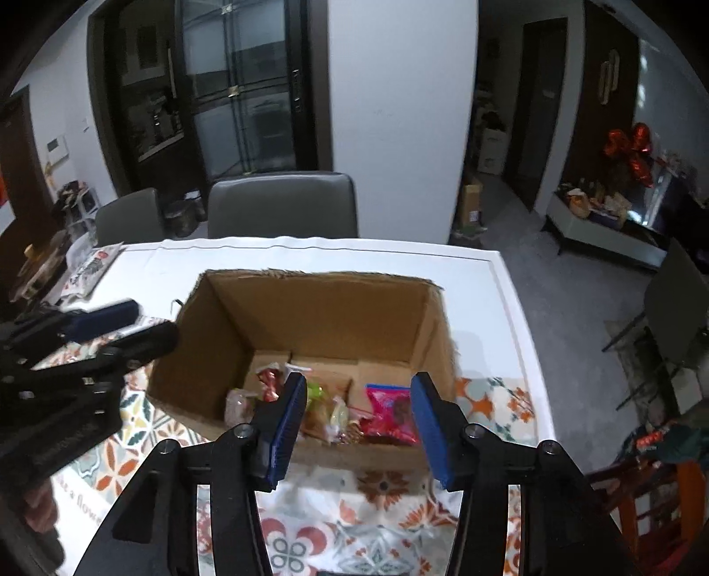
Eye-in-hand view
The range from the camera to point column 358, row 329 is 29 centimetres.
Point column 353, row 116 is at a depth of 95 centimetres.
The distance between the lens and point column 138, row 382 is 31 centimetres.
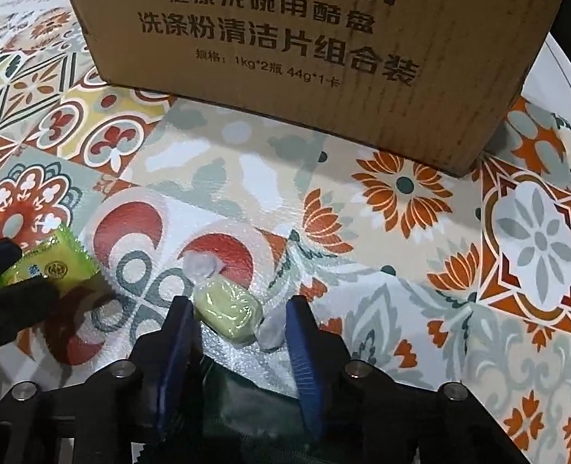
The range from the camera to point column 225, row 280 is 13 centimetres.
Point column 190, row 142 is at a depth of 17 centimetres.
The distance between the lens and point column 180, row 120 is 17 centimetres.
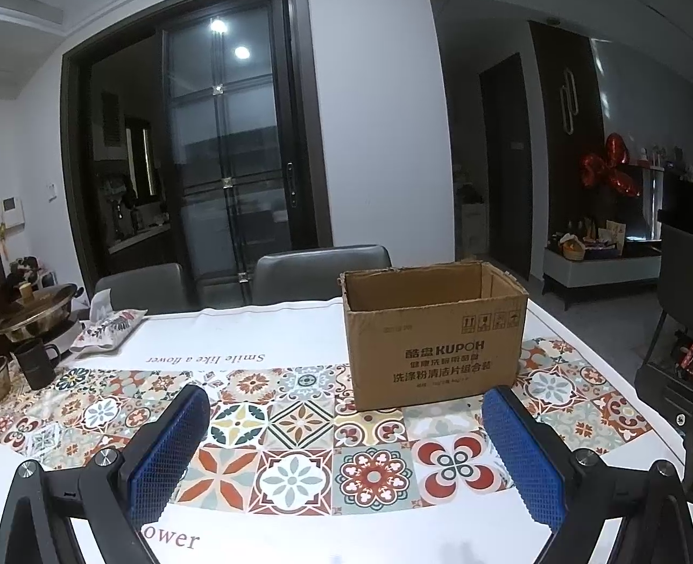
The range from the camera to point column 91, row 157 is 154 centimetres.
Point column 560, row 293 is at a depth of 227 centimetres.
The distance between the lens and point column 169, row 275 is 92 centimetres.
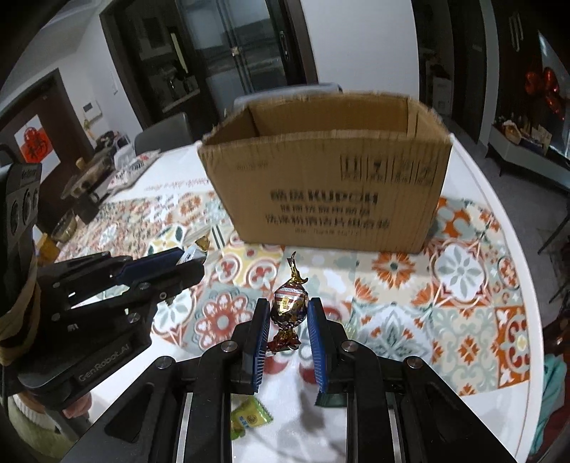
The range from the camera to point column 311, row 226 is 24 centimetres.
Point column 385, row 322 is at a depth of 20 centimetres.
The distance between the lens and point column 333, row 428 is 14 centimetres.
